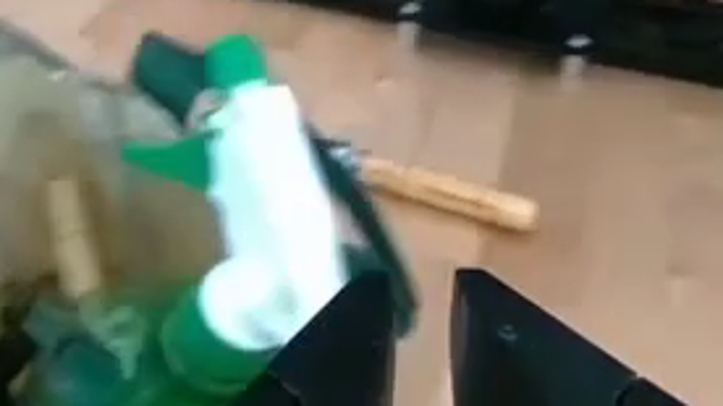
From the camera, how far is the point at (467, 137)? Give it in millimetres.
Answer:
486 mm
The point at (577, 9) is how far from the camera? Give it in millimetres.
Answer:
532 mm
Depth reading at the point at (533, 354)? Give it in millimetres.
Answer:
81 mm
